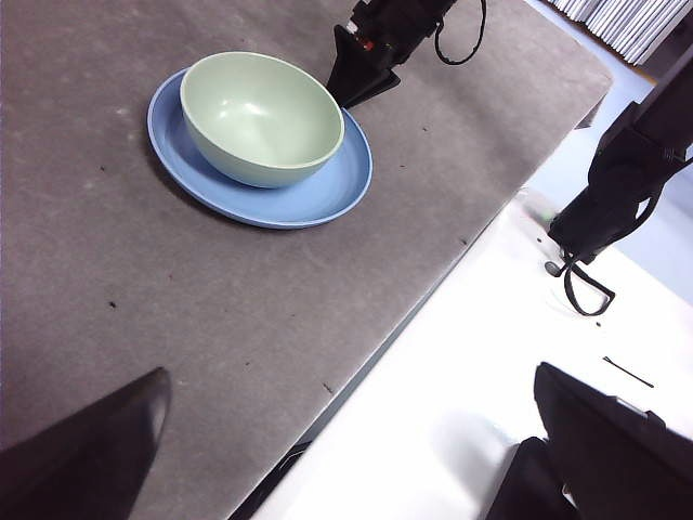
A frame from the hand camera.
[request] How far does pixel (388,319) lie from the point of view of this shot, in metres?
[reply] ~0.413 metres
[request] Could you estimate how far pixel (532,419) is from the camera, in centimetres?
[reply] ~41.4 centimetres
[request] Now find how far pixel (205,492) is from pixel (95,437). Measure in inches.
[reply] ~9.1 inches
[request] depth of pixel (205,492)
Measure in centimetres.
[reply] ~29.4 centimetres
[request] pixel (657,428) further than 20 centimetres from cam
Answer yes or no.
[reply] No
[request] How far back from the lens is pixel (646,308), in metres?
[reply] ~0.549 metres
